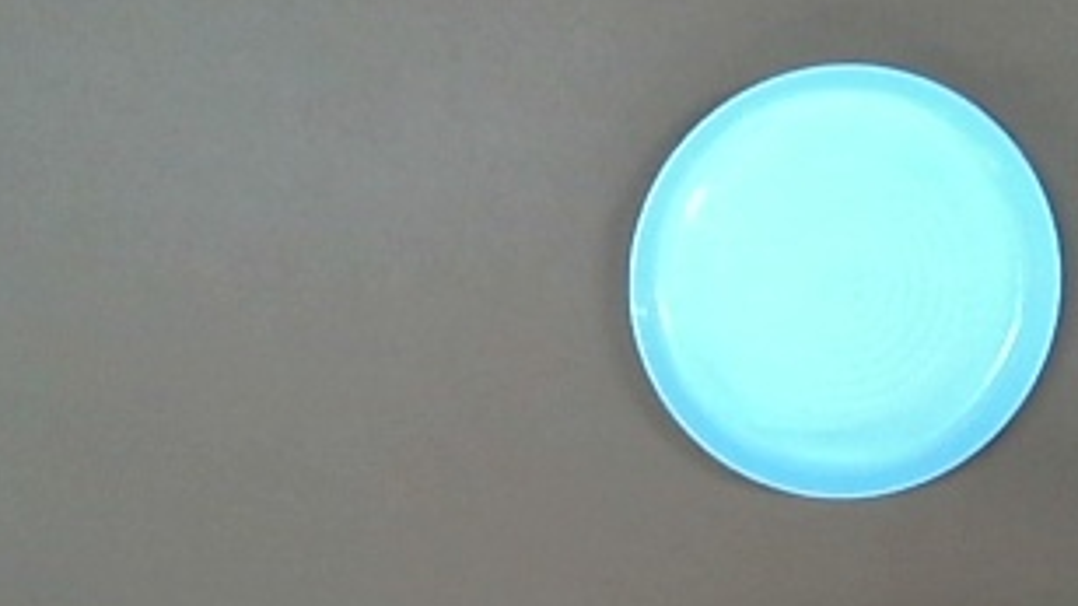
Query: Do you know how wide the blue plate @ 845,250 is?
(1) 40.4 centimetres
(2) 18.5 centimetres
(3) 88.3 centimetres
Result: (2) 18.5 centimetres
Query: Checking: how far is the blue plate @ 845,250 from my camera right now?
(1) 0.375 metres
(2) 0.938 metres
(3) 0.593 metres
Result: (3) 0.593 metres
